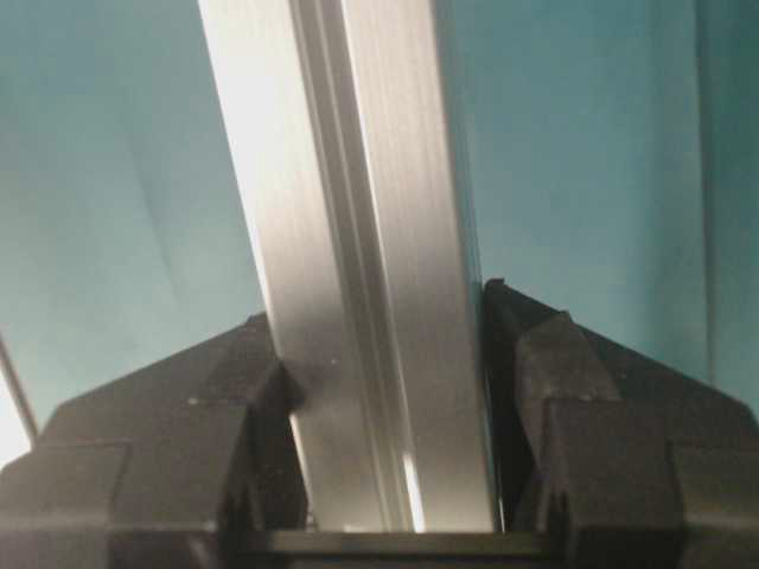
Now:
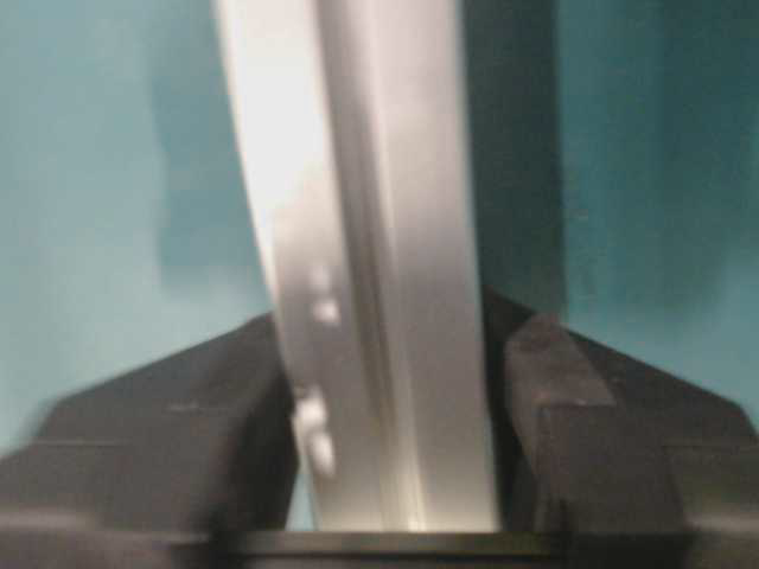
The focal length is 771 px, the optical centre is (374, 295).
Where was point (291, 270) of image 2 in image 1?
moved
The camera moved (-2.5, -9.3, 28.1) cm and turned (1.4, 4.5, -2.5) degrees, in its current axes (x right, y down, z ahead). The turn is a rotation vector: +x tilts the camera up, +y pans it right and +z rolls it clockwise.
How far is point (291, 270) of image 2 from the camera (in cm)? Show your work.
Match in image 1: it moved, so can't triangulate
Depth ≈ 11.1 cm
